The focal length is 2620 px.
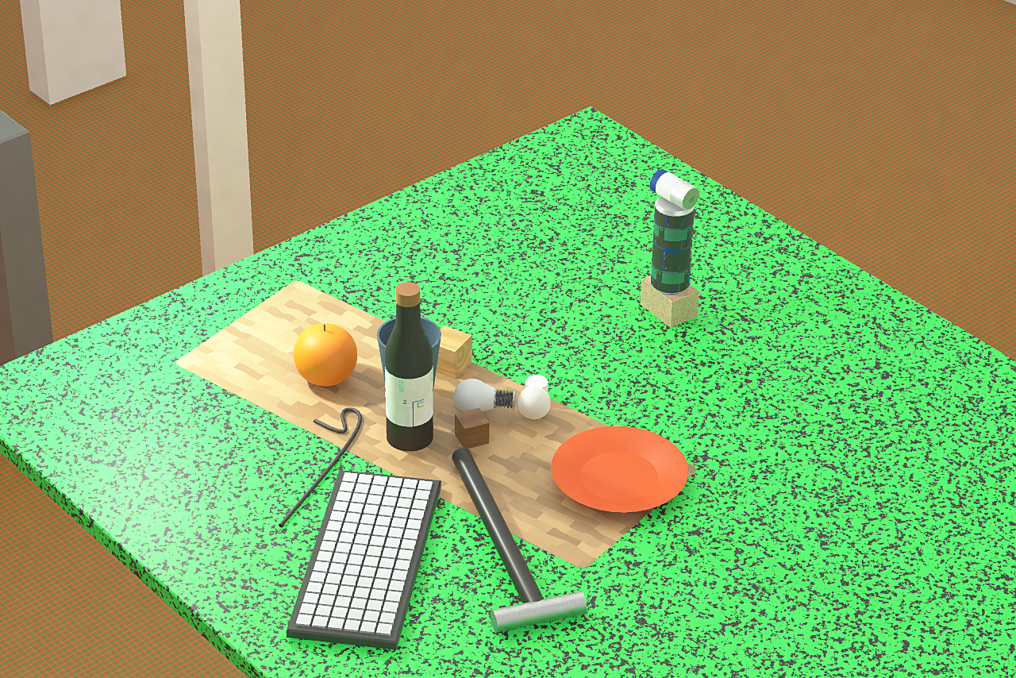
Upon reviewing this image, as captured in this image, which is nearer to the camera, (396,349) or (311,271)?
(396,349)

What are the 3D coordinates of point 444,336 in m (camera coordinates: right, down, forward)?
(-0.083, -0.004, 3.459)

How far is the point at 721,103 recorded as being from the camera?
581.2 cm

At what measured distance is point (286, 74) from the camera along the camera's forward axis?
19.336 feet

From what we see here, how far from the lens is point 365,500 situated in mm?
3230

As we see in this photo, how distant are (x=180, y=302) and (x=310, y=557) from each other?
0.584 meters

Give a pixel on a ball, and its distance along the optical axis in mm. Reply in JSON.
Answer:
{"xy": [533, 402], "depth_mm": 3360}

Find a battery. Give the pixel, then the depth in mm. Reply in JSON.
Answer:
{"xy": [674, 189], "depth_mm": 3459}

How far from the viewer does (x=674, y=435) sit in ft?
11.041

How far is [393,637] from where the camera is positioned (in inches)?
119.27

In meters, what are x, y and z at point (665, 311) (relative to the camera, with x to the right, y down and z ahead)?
(0.214, -0.037, 3.552)

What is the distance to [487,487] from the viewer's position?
10.638 feet

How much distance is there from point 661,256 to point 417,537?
0.577m

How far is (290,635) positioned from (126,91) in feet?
9.779

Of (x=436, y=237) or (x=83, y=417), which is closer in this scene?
(x=83, y=417)

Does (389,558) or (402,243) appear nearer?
(389,558)

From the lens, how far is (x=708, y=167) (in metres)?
5.596

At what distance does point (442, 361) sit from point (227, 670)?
108.2 centimetres

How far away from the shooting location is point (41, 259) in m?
4.664
